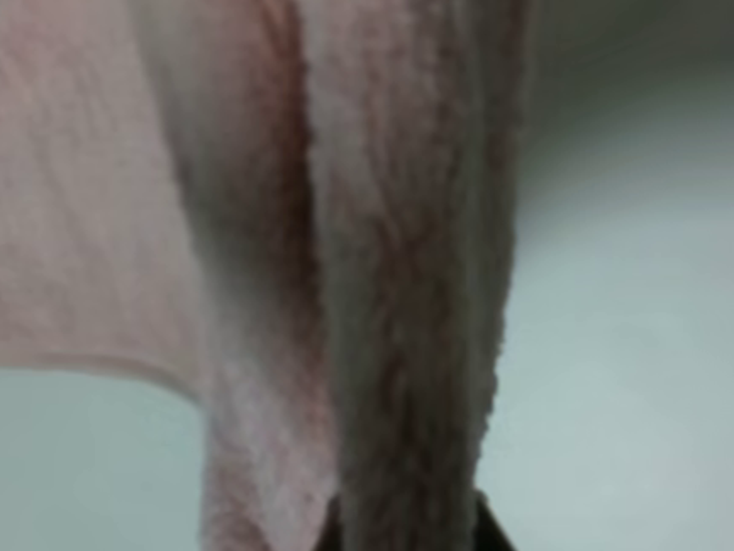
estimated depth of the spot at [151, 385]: 0.276 m
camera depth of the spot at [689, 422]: 0.225 m
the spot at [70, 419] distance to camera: 0.288 m
